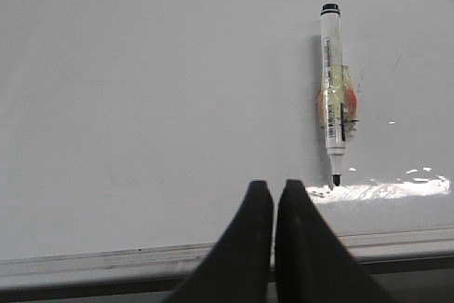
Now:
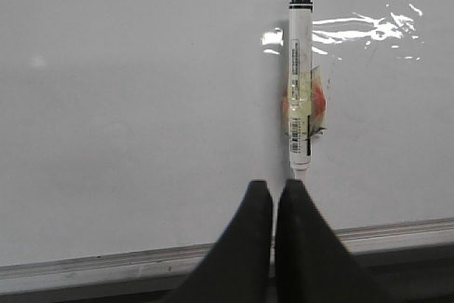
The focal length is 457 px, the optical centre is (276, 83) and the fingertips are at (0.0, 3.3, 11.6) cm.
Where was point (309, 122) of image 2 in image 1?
[342, 110]
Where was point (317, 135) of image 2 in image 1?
[351, 132]
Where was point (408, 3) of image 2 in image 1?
[426, 21]
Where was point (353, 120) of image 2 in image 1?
[385, 120]
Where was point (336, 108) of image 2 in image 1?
[367, 110]
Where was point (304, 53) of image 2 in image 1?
[335, 48]
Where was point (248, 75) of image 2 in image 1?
[286, 80]
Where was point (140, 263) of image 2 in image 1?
[180, 257]
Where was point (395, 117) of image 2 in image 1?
[425, 118]
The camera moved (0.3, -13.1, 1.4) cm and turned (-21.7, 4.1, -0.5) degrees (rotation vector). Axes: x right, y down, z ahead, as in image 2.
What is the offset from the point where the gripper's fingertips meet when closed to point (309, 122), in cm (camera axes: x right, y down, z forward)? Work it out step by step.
In image 1: (342, 110)
Lens distortion: small
With the camera's turn undone = (342, 110) rotated by (21.7, -4.1, 0.5) degrees = (312, -67)
Shift in y = -67 - 122 = -189 px
Pixels from centre = -67 - 83 = -150 px
Depth = (focal length * move down - pixels from centre * move ahead) / shift = (457 * (-13.1) - (-150) * 1.4) / (-189) = (-5986.7 - (-210)) / (-189) = -5776.7 / (-189) = 30.6 cm
Right of the camera = (x - centre x) * depth / focal length = (309 - 276) * 30.6 / 457 = 2.2 cm
Down from the camera = (y - centre y) * depth / focal length = (122 - 83) * 30.6 / 457 = 2.6 cm
From the fingertips = (right, down, depth) - fingertips = (2.2, 2.6, 30.6) - (0.0, 3.3, 11.6) = (2.2, -0.7, 19.0) cm
Would closing now pinch that exact spot? no
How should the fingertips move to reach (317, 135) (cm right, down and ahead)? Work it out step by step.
In image 1: (351, 132)
Lens distortion: small
With the camera's turn undone = (351, 132) rotated by (21.7, -4.1, 0.5) degrees = (320, -44)
Shift in y = -44 - 135 = -179 px
Pixels from centre = -44 - 83 = -127 px
Depth = (focal length * move down - pixels from centre * move ahead) / shift = (457 * (-13.1) - (-127) * 1.4) / (-179) = (-5986.7 - (-177.8)) / (-179) = -5808.9 / (-179) = 32.5 cm
Right of the camera = (x - centre x) * depth / focal length = (317 - 276) * 32.5 / 457 = 2.9 cm
Down from the camera = (y - centre y) * depth / focal length = (135 - 83) * 32.5 / 457 = 3.7 cm
From the fingertips = (right, down, depth) - fingertips = (2.9, 3.7, 32.5) - (0.0, 3.3, 11.6) = (2.9, 0.4, 20.9) cm
Would closing now pinch that exact spot? no
